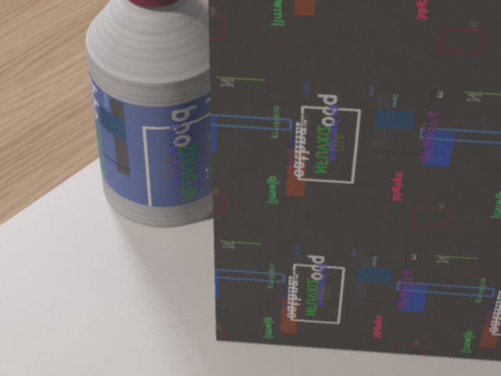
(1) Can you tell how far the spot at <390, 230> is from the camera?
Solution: approx. 45.9 cm
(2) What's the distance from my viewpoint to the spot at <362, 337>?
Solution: approx. 50.9 cm
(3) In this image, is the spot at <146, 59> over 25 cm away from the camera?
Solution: yep
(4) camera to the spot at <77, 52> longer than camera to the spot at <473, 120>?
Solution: yep
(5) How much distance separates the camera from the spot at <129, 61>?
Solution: approx. 50.1 cm
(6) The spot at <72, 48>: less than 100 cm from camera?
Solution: nope
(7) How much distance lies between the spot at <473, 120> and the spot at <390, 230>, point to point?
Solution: approx. 6.5 cm
